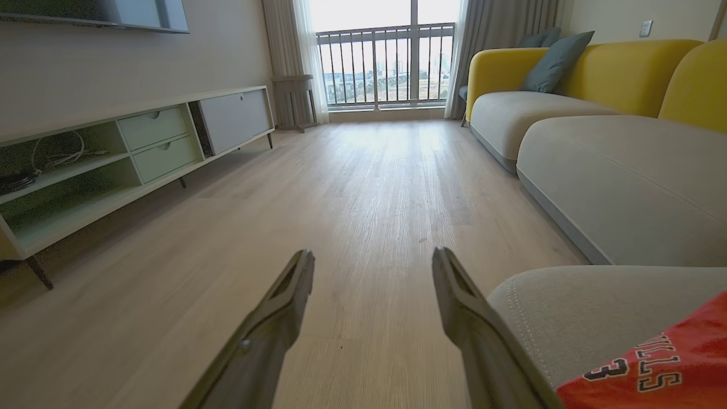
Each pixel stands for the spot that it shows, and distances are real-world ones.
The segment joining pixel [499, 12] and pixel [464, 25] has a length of 33.6 cm.
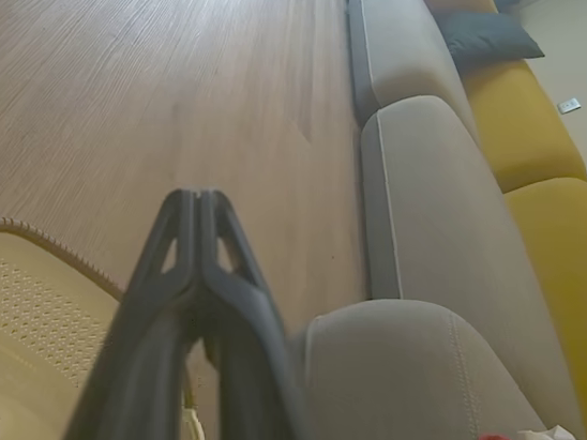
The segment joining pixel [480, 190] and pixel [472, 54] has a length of 127.9 cm.
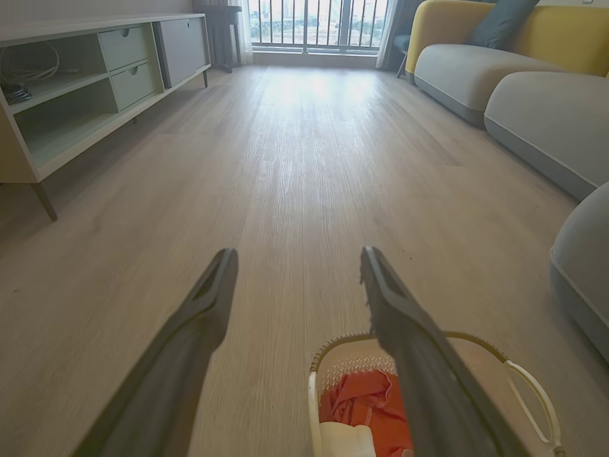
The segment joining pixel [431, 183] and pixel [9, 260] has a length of 138.4 cm.
